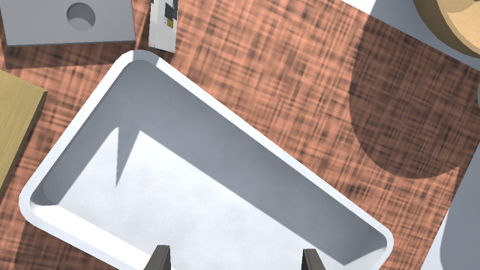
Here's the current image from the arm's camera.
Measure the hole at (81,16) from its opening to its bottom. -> approx. 0.5 cm
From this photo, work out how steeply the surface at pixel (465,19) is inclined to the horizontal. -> approx. 35 degrees
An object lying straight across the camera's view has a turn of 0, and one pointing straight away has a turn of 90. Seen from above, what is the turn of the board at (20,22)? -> approx. 3 degrees
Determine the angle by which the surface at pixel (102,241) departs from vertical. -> approx. 0 degrees
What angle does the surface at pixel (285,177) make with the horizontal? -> approx. 0 degrees
